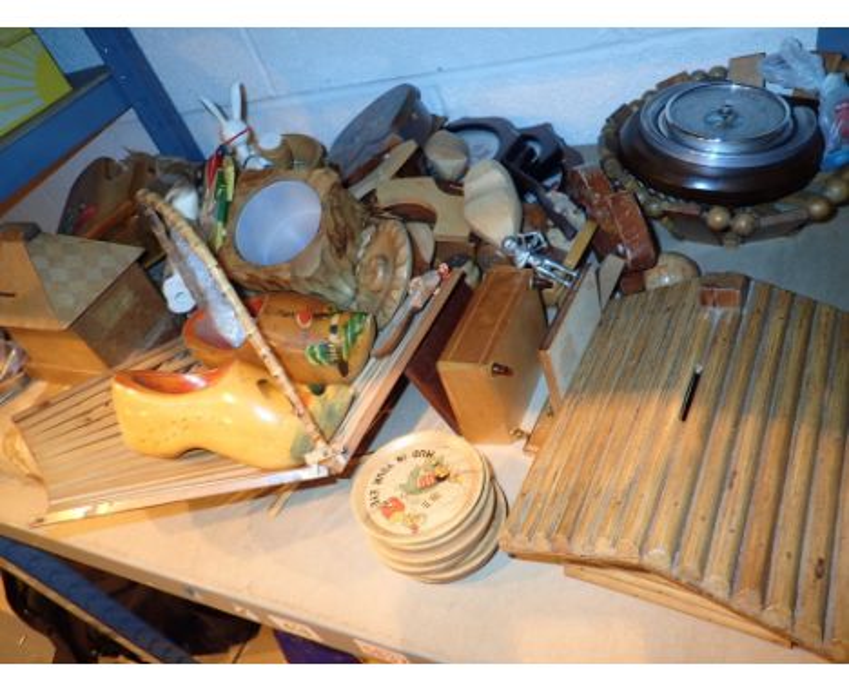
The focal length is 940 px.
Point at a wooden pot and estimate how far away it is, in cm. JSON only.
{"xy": [294, 234], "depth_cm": 79.5}
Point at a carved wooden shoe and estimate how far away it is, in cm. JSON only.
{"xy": [222, 414], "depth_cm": 70.9}
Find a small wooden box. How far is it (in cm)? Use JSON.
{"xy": [494, 356], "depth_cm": 69.9}
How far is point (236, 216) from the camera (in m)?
0.787
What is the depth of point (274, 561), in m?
0.740
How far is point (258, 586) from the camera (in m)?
0.728
